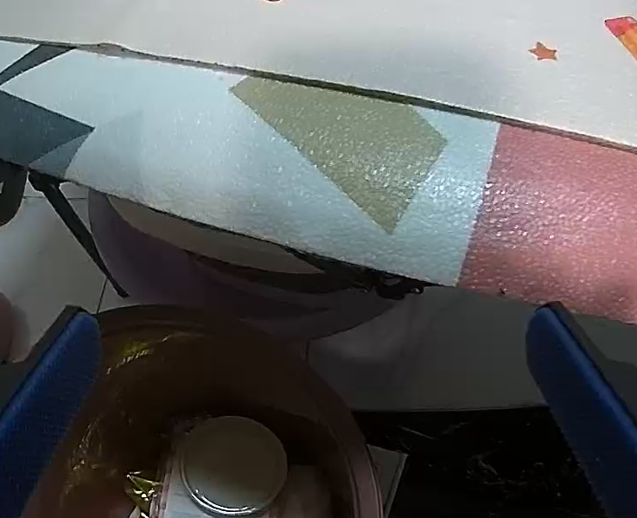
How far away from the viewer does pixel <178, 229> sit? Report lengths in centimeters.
50.9 centimeters
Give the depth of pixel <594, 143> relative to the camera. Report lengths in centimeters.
17.2 centimeters
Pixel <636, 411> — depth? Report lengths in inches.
2.9 inches
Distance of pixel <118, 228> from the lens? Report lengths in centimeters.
54.9 centimeters
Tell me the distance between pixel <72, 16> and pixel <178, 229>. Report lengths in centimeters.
28.5 centimeters
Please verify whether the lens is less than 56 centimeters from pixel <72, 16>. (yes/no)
yes
